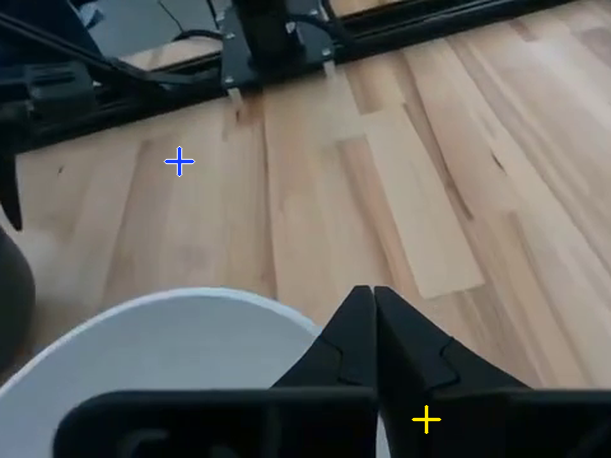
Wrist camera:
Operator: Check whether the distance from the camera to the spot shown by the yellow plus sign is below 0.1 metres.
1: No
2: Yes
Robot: 2
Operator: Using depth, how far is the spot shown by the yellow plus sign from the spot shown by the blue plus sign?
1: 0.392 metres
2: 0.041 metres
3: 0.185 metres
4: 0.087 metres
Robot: 1
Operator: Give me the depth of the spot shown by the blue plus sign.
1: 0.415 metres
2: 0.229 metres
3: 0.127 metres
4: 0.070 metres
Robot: 1
